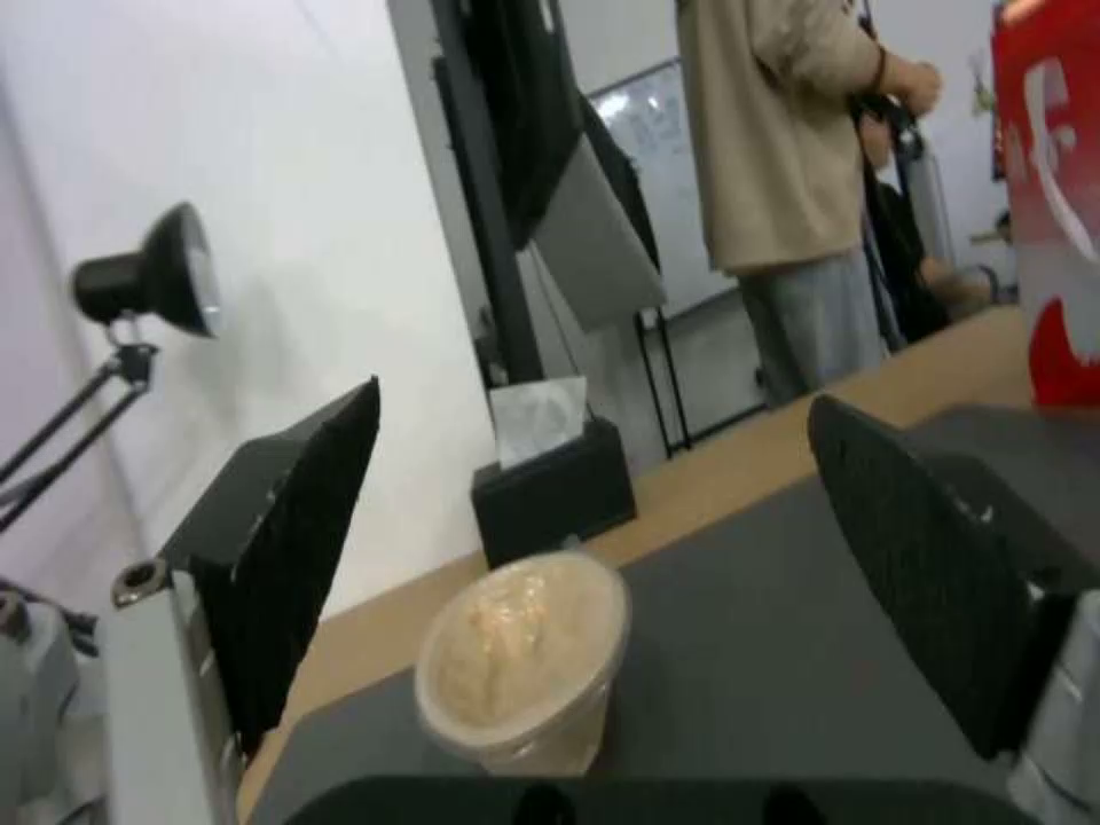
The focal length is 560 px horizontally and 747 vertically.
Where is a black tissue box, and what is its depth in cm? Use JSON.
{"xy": [574, 490], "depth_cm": 69.9}
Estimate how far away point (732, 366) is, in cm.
309.5
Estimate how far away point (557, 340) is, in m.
3.204
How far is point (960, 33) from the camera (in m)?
3.092
